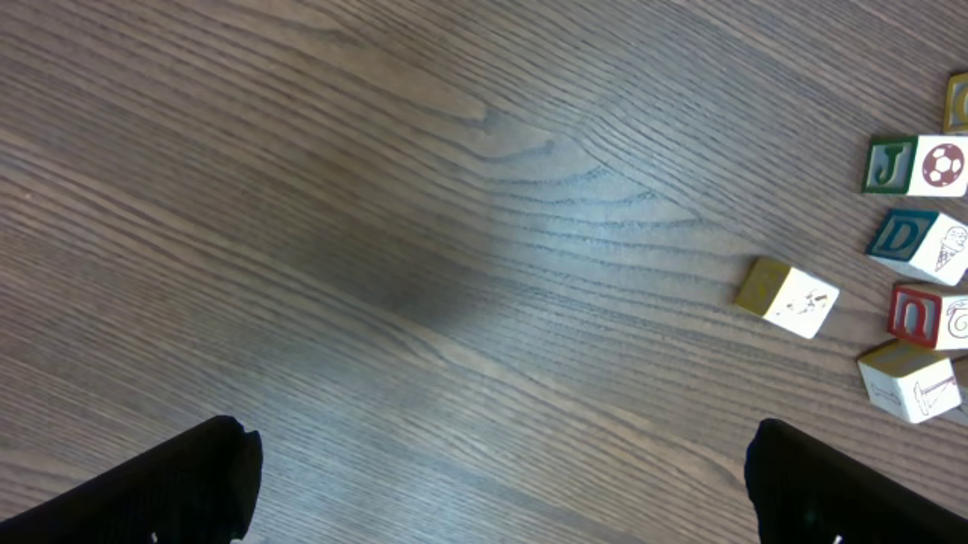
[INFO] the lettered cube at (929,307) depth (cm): 26.4
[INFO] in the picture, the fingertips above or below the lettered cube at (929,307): below
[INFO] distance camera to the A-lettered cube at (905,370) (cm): 26.7
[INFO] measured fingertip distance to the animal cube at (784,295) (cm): 22.1
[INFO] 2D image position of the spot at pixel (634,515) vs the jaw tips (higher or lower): lower
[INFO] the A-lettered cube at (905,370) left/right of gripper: right
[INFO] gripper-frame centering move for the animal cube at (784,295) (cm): right by 15.4 / down by 4.9
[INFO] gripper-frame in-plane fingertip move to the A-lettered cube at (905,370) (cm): right by 23.1 / down by 9.4
